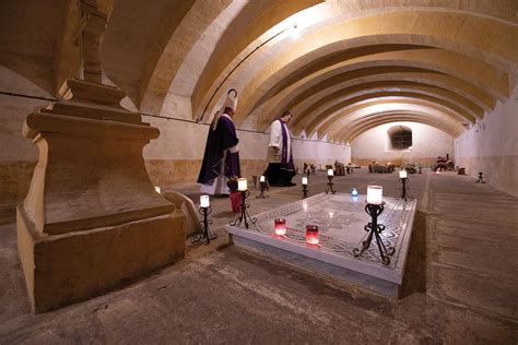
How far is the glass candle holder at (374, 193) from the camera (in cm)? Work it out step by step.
Edge pixels: (374, 185), (374, 204)
True span ~ 16.9 cm
Span in pixels = 204 - 185 = 19 px
Focal length ~ 220 px
Depth = focal length * true span / span in pixels = 220 * 16.9 / 19 = 195.7 cm
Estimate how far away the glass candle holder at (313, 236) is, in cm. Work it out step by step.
Edge pixels: (312, 224), (312, 244)
True span ~ 19.2 cm
Span in pixels = 244 - 224 = 20 px
Depth = focal length * true span / span in pixels = 220 * 19.2 / 20 = 211.2 cm
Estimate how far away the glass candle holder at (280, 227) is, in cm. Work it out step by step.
Edge pixels: (280, 218), (280, 236)
True span ~ 19.1 cm
Span in pixels = 236 - 218 = 18 px
Depth = focal length * true span / span in pixels = 220 * 19.1 / 18 = 233.4 cm
